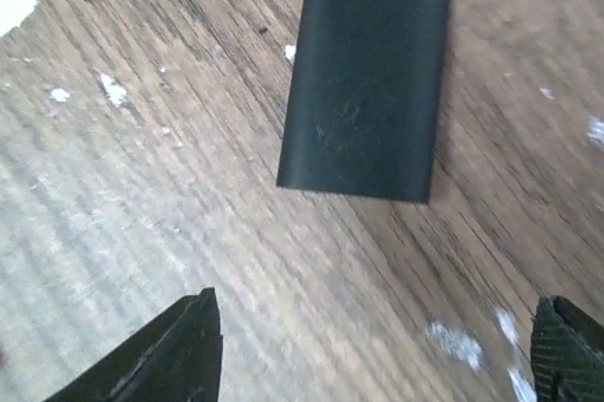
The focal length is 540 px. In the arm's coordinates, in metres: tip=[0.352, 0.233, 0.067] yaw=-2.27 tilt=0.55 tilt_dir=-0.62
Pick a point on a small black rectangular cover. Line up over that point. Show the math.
Small black rectangular cover: at (369, 79)
Going straight down, the gripper lands at: (395, 284)
Offset right in the image ≈ -0.007 m
Offset up in the image ≈ 0.053 m
Image right, in the arm's axes = (cos(yaw), sin(yaw)) = (cos(-2.27), sin(-2.27)) = (-0.644, -0.765)
Image up, in the arm's axes = (-sin(yaw), cos(yaw)) = (0.765, -0.644)
Move = offset right × image right + offset up × image up = -0.007 × (-0.644, -0.765) + 0.053 × (0.765, -0.644) = (0.045, -0.029) m
Goal = tip + move = (0.352, 0.233) + (0.045, -0.029) = (0.397, 0.204) m
Length of the move = √(0.045² + (-0.029)²) = 0.054 m
Lined up before the move (within 0.02 m)? 0.054 ≥ 0.02, so no
